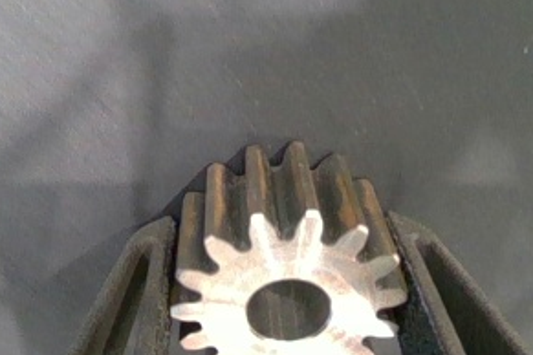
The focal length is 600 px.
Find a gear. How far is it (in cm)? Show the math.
Location: (290, 271)
Edge pixels: (176, 255), (404, 278)
Apparent size = sqrt((404 - 176)^2 + (278 - 255)^2) = 229 px
Real size ≈ 4.0 cm
Distance = focal length * real size / apparent size = 600 * 4.0 / 229 = 10.5 cm
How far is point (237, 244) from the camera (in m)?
0.100
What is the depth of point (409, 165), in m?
0.116
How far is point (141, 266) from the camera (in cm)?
10.7
